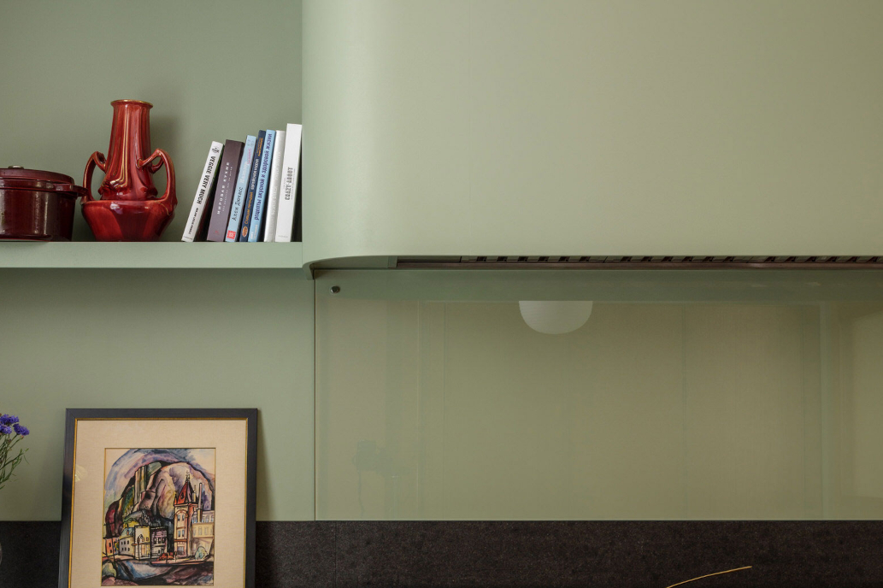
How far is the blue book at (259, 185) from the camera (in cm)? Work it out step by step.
Edge pixels: (269, 129), (250, 241)
Real span ≈ 27.4 cm
Span in the image = √((269 − 250)² + (241 − 129)²) = 114 px
Focal length ≈ 1050 px
Distance from the camera = focal length × real span ÷ span in the image = 1050 × 27.4 ÷ 114 = 252.4 cm
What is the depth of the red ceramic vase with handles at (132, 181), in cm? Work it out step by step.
Edge pixels: (129, 99), (129, 241)
Real span ≈ 34.3 cm
Span in the image = 241 − 99 = 142 px
Distance from the camera = focal length × real span ÷ span in the image = 1050 × 34.3 ÷ 142 = 253.6 cm
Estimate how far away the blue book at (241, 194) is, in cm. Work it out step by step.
Edge pixels: (252, 135), (230, 241)
Real span ≈ 26.2 cm
Span in the image = √((252 − 230)² + (241 − 135)²) = 108 px
Distance from the camera = focal length × real span ÷ span in the image = 1050 × 26.2 ÷ 108 = 254.7 cm
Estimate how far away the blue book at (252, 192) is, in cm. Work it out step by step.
Edge pixels: (261, 129), (242, 241)
Real span ≈ 27.7 cm
Span in the image = √((261 − 242)² + (241 − 129)²) = 114 px
Distance from the camera = focal length × real span ÷ span in the image = 1050 × 27.7 ÷ 114 = 255.1 cm
